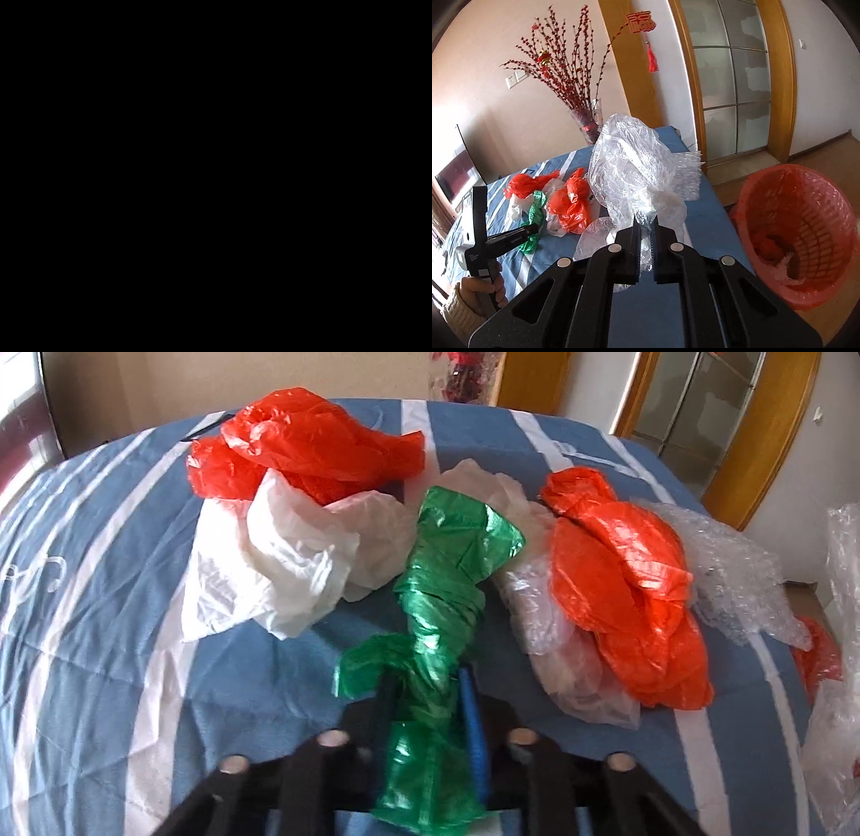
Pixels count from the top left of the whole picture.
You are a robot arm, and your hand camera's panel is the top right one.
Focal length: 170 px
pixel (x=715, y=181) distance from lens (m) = 1.326
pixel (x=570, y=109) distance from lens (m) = 0.521
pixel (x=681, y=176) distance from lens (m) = 0.261
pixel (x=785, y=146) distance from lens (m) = 1.125
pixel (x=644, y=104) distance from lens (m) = 0.832
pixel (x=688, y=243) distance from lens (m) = 0.194
